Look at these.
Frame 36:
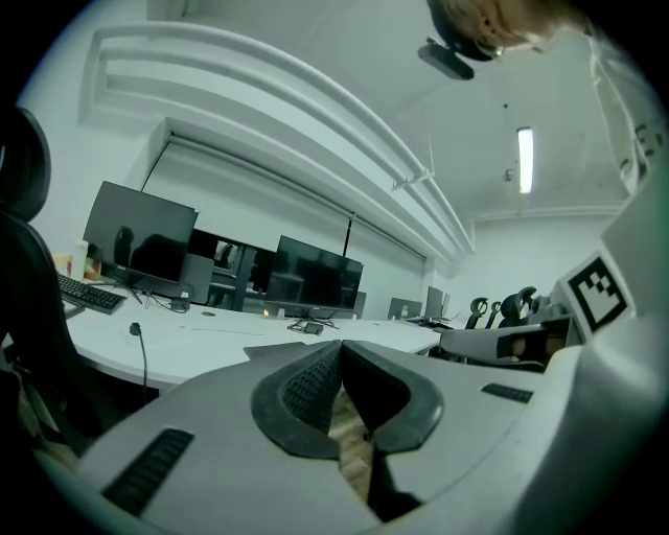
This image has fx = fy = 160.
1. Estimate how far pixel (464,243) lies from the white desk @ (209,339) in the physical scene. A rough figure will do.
around 312 cm
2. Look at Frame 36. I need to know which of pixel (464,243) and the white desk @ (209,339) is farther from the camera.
pixel (464,243)
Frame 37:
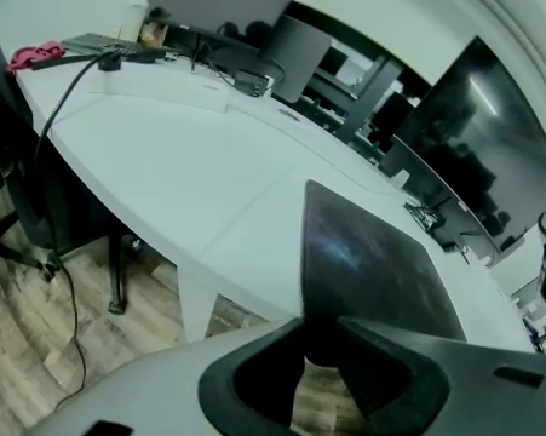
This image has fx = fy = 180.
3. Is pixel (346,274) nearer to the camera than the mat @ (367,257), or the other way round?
pixel (346,274)
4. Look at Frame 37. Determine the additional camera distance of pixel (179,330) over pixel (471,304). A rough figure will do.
around 48 cm
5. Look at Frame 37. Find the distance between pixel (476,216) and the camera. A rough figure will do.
around 34 cm
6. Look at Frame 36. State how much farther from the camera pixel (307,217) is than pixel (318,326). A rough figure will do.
around 55 cm
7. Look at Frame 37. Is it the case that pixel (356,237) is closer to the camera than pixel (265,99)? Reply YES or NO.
YES
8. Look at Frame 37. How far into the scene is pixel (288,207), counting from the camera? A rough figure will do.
around 18 cm
